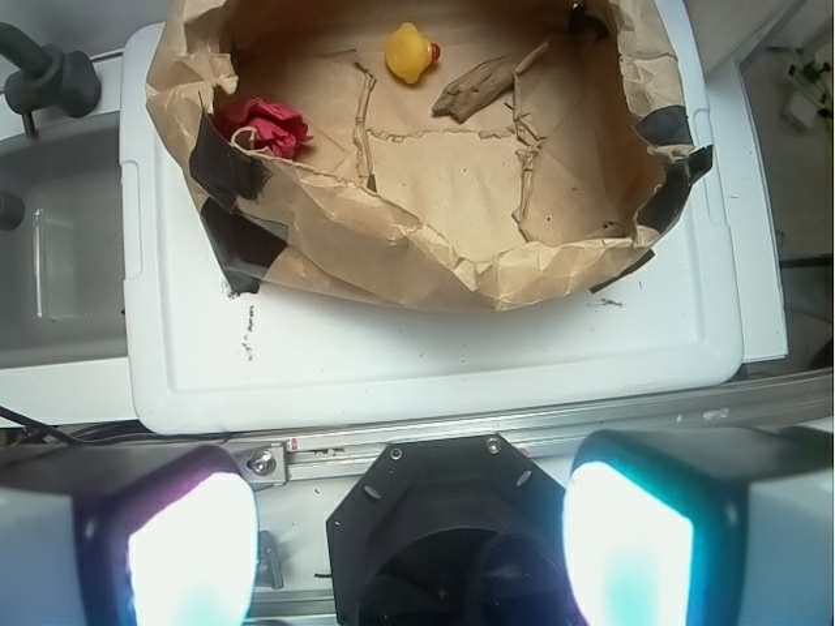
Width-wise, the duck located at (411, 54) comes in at 3 centimeters.
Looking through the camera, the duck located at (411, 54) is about 27 centimeters away.
